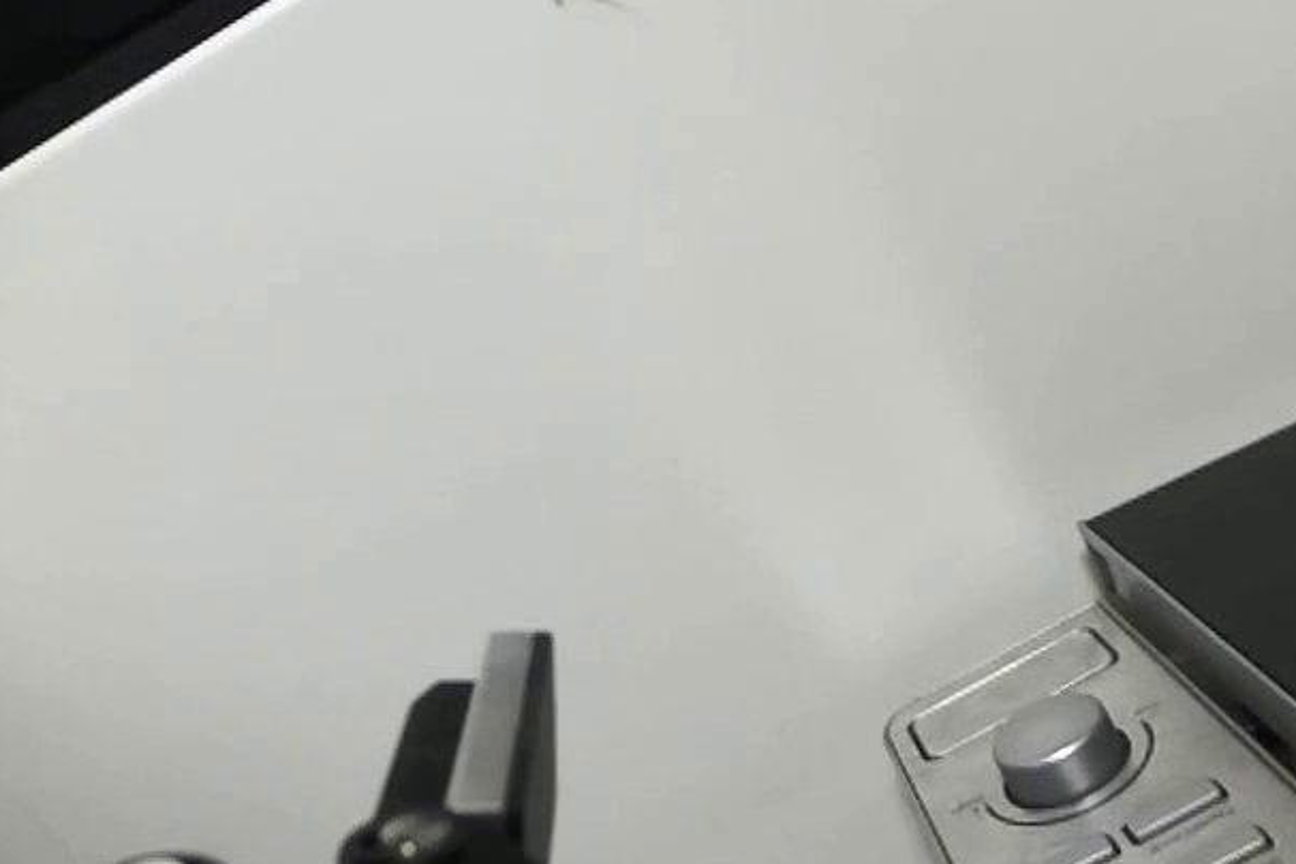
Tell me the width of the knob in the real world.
1.2 in
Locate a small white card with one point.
No small white card visible
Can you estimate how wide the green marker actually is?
No green marker in view
